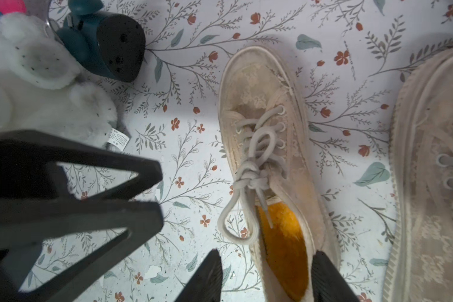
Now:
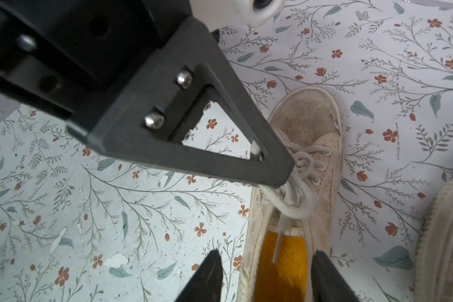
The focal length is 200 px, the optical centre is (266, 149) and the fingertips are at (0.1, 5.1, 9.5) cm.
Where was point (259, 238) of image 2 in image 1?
[249, 214]
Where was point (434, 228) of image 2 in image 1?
[396, 137]
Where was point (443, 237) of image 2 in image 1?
[403, 143]
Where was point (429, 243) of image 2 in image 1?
[395, 152]
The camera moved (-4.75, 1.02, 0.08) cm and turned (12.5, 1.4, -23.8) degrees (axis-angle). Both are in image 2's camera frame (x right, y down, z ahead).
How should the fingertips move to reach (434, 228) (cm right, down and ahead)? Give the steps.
In image 1: (396, 137)
Lens distortion: small
Without the rotation = (396, 137) rotated by (-12.5, -1.4, 23.8) degrees = (379, 234)
Shift in x = 379 - 434 = -55 px
Pixels from centre = 379 - 266 = 113 px
Depth = (focal length * move right - pixels from centre * move ahead) / shift = (200 * (-4.75) - 113 * 0.08) / (-55) = (-950 - 9.04) / (-55) = -959.04 / (-55) = 17.4 cm
Right of the camera ≈ 14.7 cm
Down from the camera ≈ 6.4 cm
From the fingertips = (right, down, depth) - fingertips = (14.7, 6.4, 17.4) - (0.1, 5.1, 9.5) = (14.6, 1.3, 7.9) cm
Is that point where the fingertips would close? no
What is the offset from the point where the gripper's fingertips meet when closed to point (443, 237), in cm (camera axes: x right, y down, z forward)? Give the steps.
In image 1: (403, 143)
Lens distortion: small
Without the rotation = (403, 143) rotated by (-12.5, -1.4, 23.8) degrees = (384, 243)
Shift in x = 384 - 443 = -59 px
Pixels from centre = 384 - 266 = 118 px
Depth = (focal length * move right - pixels from centre * move ahead) / shift = (200 * (-4.75) - 118 * 0.08) / (-59) = (-950 - 9.44) / (-59) = -959.44 / (-59) = 16.3 cm
Right of the camera ≈ 14.5 cm
Down from the camera ≈ 6.7 cm
From the fingertips = (right, down, depth) - fingertips = (14.5, 6.7, 16.3) - (0.1, 5.1, 9.5) = (14.4, 1.6, 6.8) cm
Is that point where the fingertips would close? no
